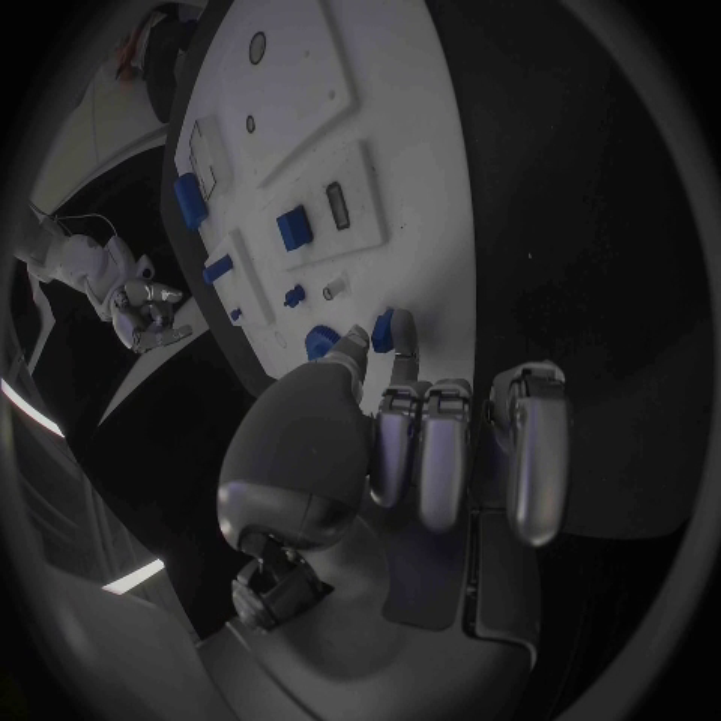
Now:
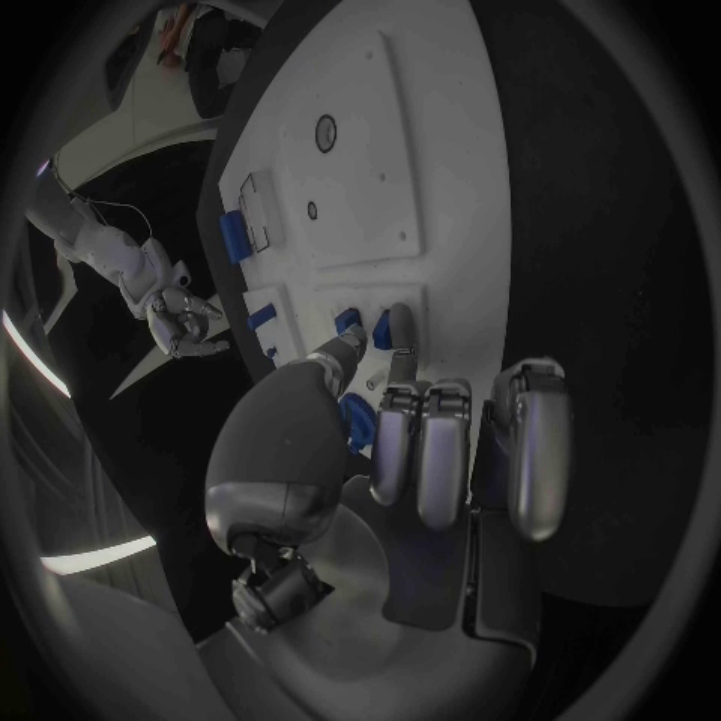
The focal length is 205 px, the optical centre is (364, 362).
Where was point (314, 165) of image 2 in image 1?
[250, 82]
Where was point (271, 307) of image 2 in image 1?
[227, 258]
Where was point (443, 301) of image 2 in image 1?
[388, 149]
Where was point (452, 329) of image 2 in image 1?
[404, 179]
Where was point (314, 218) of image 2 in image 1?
[253, 130]
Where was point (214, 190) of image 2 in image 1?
[170, 166]
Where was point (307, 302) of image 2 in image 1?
[259, 235]
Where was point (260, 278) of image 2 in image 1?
[217, 236]
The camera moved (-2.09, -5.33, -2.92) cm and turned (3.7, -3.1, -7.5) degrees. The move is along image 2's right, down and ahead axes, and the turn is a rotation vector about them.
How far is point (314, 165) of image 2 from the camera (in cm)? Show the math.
Same point in image 1: (250, 82)
Lens distortion: too large to triangulate
Estimated depth ≈ 12.5 cm
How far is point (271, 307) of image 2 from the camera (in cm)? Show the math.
Same point in image 1: (227, 258)
Lens distortion: too large to triangulate
Estimated depth ≈ 25.4 cm
